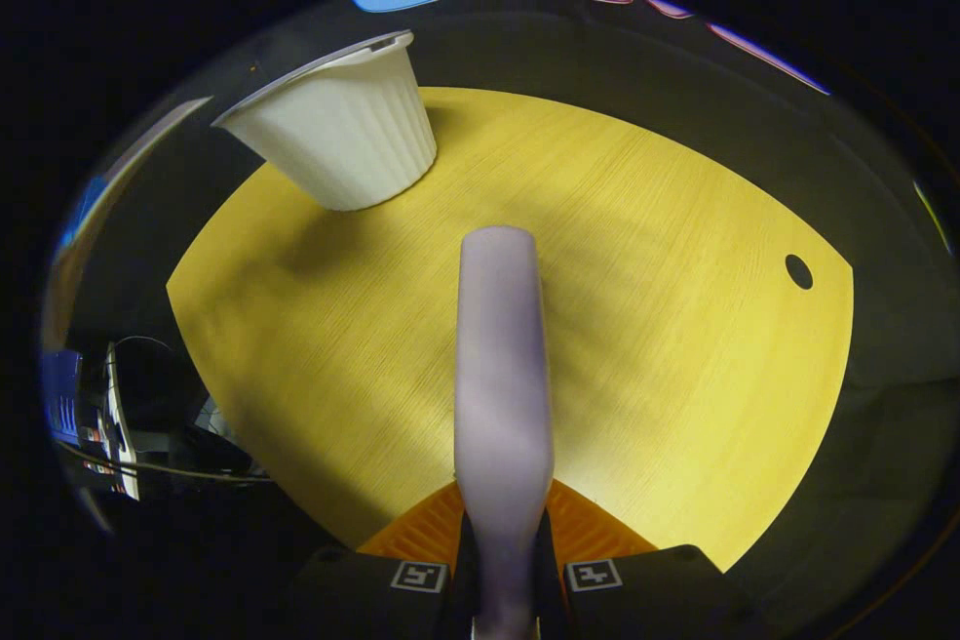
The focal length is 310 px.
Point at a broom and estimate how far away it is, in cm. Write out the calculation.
Pixel: (501, 390)
Opposite edges: (455, 464), (553, 464)
Size in the image = 553 - 455 = 98 px
Real size ≈ 3.2 cm
Depth = focal length · real size / size in the image = 310 · 3.2 / 98 = 10.1 cm
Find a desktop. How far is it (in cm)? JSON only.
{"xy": [672, 371], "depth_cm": 19.5}
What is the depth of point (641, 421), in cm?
19.4
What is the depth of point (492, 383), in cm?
9.9
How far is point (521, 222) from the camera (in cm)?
21.4
